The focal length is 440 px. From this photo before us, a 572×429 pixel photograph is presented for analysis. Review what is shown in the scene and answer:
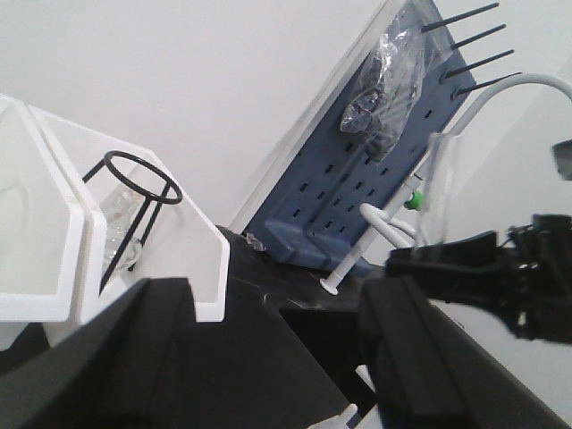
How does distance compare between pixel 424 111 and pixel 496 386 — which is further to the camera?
pixel 424 111

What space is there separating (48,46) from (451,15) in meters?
0.69

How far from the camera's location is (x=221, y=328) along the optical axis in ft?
1.74

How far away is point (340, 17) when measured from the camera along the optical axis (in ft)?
2.31

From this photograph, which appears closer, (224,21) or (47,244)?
(47,244)

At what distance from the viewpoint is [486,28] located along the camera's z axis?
0.94 metres

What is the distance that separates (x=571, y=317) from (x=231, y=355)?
1.092 feet

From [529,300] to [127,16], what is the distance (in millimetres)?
489

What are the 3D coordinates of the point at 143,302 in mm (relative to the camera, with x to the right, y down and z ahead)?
(-30, 25, 100)

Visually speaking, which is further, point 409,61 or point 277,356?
point 409,61

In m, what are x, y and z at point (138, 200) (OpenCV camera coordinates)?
(-0.133, 0.005, 0.425)

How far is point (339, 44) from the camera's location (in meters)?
0.74

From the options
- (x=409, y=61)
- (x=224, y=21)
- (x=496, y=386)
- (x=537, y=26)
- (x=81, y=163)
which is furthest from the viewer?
(x=537, y=26)

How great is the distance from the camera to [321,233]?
3.297 ft

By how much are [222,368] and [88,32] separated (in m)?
0.39

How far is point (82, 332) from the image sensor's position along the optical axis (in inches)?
3.29

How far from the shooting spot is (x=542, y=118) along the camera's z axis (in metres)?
1.29

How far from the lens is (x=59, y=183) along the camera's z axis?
337mm

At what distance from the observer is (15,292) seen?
31.1cm

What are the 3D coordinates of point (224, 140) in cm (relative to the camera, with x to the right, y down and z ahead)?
(-8.4, -8.7, 70.5)

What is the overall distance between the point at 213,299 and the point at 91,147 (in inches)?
8.61

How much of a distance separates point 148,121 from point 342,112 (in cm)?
35.6

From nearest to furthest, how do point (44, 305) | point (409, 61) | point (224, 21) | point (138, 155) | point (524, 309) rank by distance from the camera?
point (44, 305)
point (524, 309)
point (138, 155)
point (224, 21)
point (409, 61)
